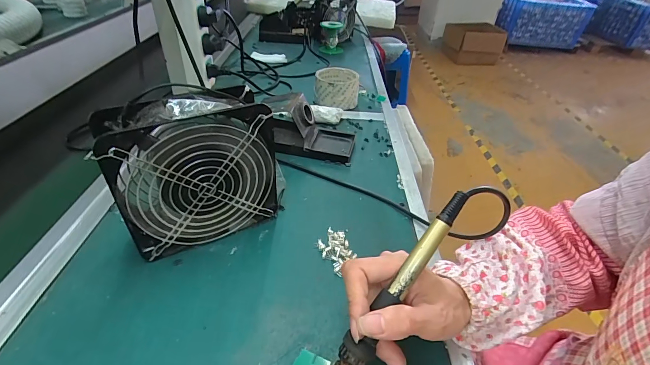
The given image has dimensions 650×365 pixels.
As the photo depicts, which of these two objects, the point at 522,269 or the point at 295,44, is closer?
the point at 522,269

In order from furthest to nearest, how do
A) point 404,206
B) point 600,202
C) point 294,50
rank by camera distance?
point 294,50, point 404,206, point 600,202

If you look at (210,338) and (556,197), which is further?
(556,197)

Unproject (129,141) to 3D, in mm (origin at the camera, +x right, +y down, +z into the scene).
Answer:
(-156, -33, 261)

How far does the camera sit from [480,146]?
214.1cm

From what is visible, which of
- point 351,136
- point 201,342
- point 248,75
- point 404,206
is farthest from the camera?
point 248,75

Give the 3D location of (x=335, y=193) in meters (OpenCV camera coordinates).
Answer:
(0.014, 0.015, 0.439)

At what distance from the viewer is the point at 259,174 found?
0.346 meters

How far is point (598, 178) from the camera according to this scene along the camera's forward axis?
6.598ft

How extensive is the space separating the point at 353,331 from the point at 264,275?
0.142 meters

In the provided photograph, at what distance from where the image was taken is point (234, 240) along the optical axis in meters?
0.364

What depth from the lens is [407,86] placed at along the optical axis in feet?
7.113

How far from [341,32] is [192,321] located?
90.3 cm

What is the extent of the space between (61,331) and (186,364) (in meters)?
0.117

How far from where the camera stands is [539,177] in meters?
1.923

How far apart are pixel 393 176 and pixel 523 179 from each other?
173.4 cm

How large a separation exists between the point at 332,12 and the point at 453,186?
1136mm

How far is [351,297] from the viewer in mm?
225

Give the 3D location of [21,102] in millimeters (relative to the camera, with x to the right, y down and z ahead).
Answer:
(-468, -123, 505)

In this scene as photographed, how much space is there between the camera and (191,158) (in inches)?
11.58

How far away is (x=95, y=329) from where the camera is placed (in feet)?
0.929

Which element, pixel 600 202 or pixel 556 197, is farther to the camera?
pixel 556 197

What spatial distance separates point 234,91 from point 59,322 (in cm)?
26.0
